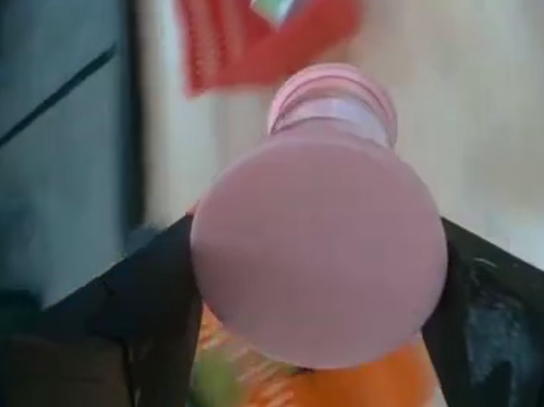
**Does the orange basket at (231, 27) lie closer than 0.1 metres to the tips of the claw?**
no

